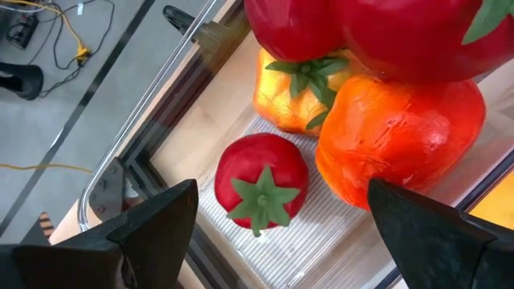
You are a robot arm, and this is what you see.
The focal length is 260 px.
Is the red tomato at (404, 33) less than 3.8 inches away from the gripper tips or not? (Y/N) Y
